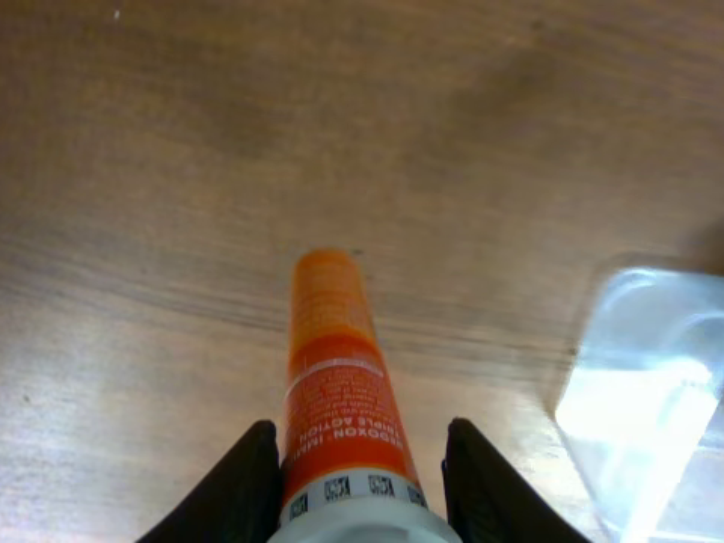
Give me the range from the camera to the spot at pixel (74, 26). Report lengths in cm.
Looks like 22.0 centimetres.

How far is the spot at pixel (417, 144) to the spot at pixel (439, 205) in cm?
Somewhere around 3.3 centimetres.

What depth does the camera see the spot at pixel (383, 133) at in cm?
Approximately 23.7 centimetres.

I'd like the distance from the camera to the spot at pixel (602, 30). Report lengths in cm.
22.1 centimetres or so.

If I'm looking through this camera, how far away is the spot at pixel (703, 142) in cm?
About 23.8 centimetres from the camera.

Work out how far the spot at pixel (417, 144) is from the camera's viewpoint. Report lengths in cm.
Estimated at 23.9 centimetres.

